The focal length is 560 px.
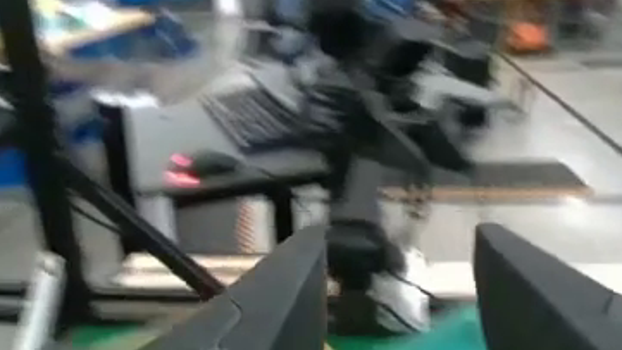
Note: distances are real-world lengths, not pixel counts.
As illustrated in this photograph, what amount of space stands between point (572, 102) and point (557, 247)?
7.756ft

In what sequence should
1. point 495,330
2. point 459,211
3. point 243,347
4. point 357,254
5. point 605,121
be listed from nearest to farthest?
point 243,347 < point 495,330 < point 357,254 < point 459,211 < point 605,121

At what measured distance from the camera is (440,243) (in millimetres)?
2531

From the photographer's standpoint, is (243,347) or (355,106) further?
(355,106)

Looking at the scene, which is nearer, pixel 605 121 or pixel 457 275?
pixel 457 275

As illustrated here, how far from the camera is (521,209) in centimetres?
279.2

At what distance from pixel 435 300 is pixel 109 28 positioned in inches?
88.17

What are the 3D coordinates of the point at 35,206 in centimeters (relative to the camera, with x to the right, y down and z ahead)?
(-31.8, 3.5, 66.6)

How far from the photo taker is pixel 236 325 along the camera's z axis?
6.6cm

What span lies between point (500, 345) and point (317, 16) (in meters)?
0.463

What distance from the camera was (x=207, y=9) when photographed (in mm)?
4894

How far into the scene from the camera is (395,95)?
0.502 meters

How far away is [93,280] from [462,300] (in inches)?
19.83

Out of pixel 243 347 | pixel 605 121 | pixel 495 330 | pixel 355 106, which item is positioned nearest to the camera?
pixel 243 347

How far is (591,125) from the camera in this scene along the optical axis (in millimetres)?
3874

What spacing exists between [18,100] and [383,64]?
398 mm

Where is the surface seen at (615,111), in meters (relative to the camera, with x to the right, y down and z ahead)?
(2.373, -0.494, 4.163)

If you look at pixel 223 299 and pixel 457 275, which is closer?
pixel 223 299

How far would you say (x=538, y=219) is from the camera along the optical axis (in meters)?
2.689

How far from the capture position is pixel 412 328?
67.8 cm

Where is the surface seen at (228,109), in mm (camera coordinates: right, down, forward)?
(-189, -153, 1304)

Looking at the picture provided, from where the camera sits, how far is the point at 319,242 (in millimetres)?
95

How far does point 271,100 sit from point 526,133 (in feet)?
9.580
